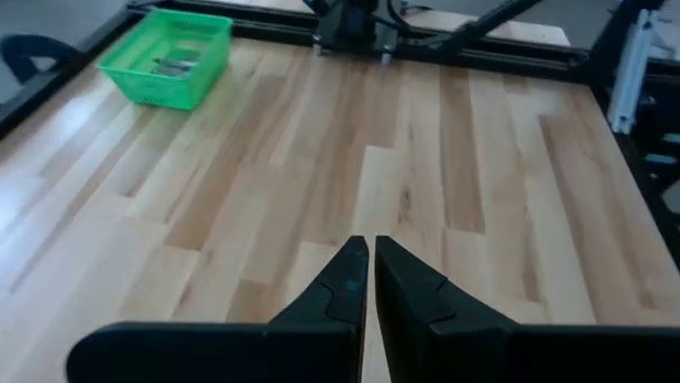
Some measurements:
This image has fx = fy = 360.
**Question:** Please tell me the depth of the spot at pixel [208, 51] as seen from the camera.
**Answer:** About 44.7 centimetres from the camera.

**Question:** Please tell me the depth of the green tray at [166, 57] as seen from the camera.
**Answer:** About 51.3 centimetres from the camera.

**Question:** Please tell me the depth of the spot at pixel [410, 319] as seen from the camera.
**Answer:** About 6.7 centimetres from the camera.

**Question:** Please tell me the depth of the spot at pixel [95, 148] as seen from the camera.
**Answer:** About 40.4 centimetres from the camera.

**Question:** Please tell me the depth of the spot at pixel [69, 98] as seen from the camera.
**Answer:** About 45.8 centimetres from the camera.

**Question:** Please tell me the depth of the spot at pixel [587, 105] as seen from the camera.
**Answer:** About 50.3 centimetres from the camera.

